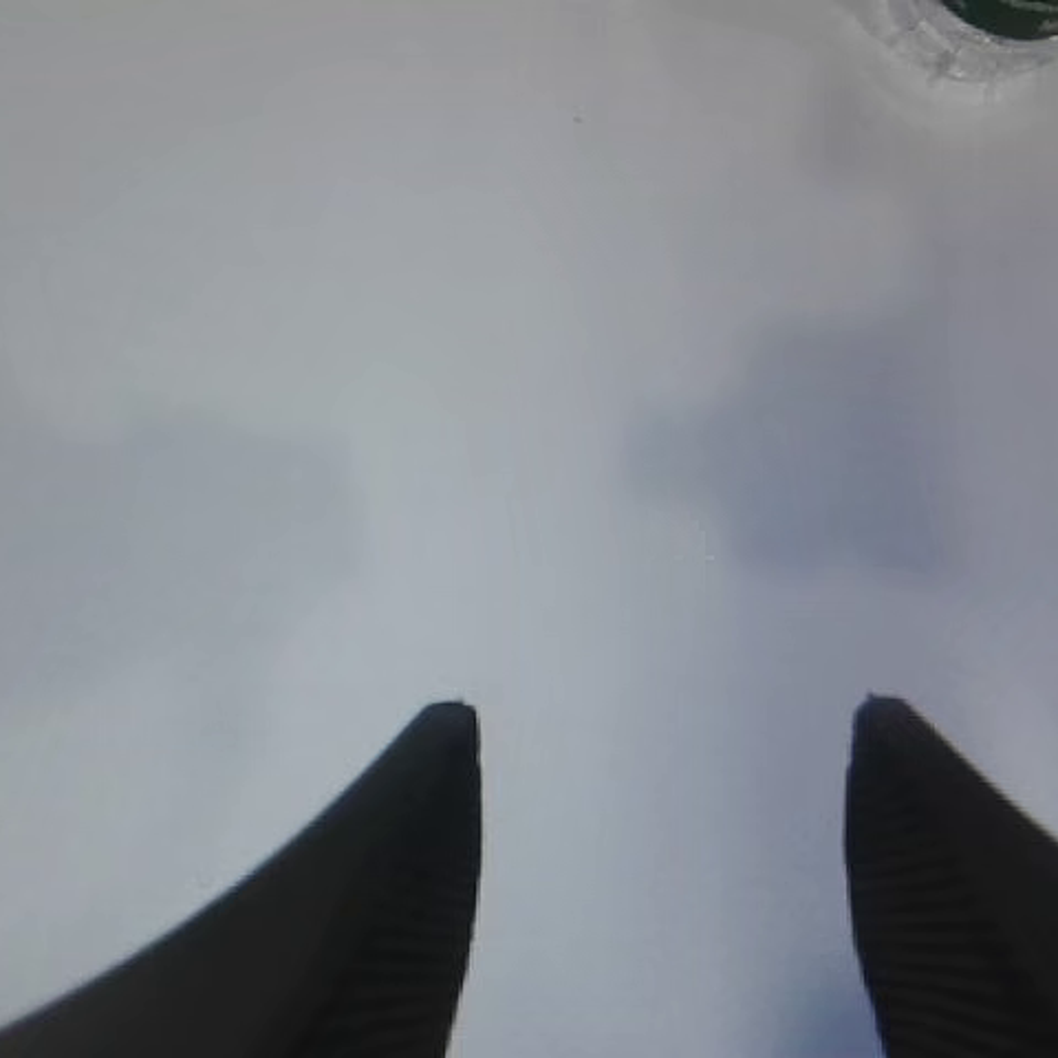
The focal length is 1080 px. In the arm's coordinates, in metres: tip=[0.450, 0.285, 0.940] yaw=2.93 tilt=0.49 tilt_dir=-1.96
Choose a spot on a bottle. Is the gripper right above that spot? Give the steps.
Bottle: pixel (979, 42)
Going straight down, the gripper lands at: (596, 683)
Offset right in the picture ≈ 0.097 m
Offset up in the picture ≈ 0.168 m
Picture right, in the arm's axes = (cos(yaw), sin(yaw)) = (cos(2.93), sin(2.93)) = (-0.978, 0.210)
Picture up, in the arm's axes = (-sin(yaw), cos(yaw)) = (-0.210, -0.978)
Move = offset right × picture right + offset up × picture up = 0.097 × (-0.978, 0.210) + 0.168 × (-0.210, -0.978) = (-0.130, -0.144) m
Target = tip + move = (0.450, 0.285) + (-0.130, -0.144) = (0.320, 0.141) m
Distance to move = √((-0.130)² + (-0.144)²) = 0.194 m
Lined up (within 0.02 m)? 0.194 ≥ 0.02, so no
